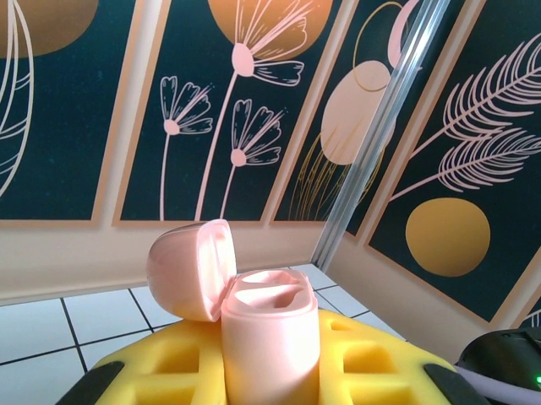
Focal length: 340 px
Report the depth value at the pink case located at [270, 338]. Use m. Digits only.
0.060
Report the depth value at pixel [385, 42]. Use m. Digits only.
0.743
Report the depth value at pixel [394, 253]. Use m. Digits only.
0.824
